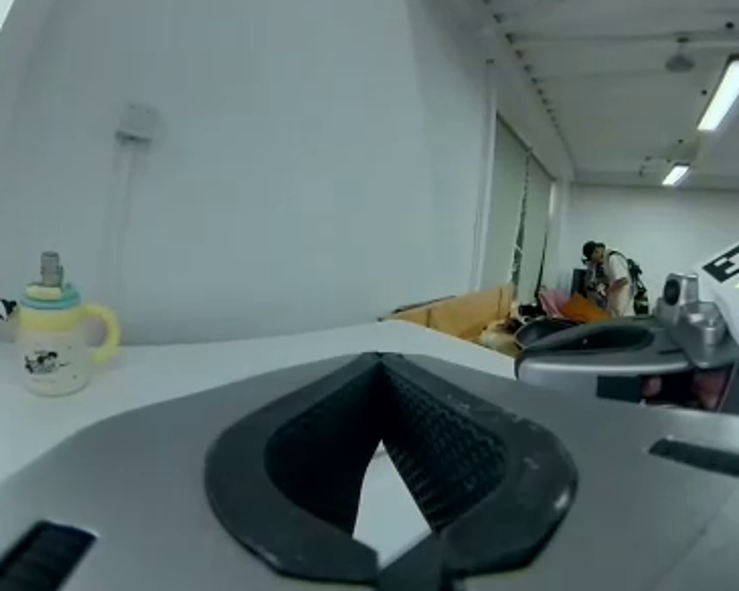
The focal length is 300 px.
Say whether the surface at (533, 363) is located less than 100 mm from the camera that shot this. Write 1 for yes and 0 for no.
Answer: 0
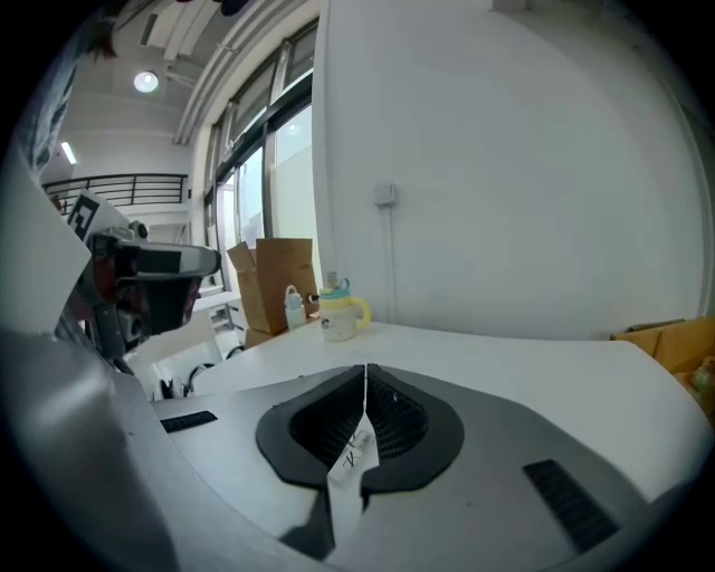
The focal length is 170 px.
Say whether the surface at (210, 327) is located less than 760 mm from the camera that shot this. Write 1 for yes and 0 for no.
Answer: 0
